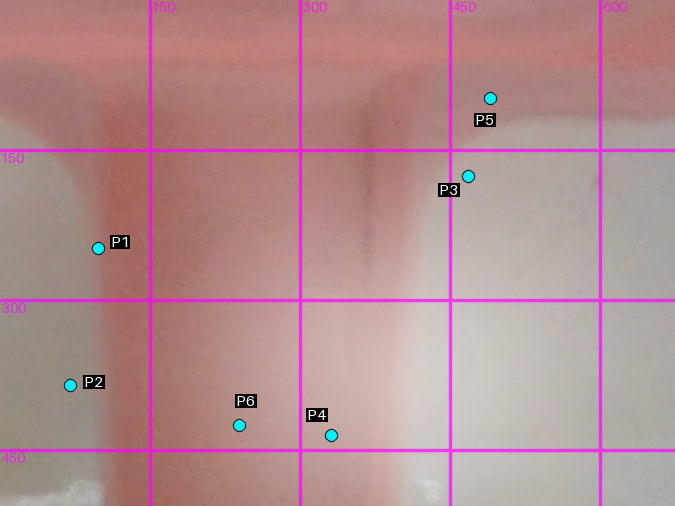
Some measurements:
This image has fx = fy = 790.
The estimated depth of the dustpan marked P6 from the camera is 4 in.
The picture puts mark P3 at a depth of 4 in.
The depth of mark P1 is 4 in.
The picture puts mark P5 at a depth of 4 in.
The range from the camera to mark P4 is 4 in.
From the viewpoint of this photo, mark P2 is 4 in away.
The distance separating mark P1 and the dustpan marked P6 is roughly 1 in.
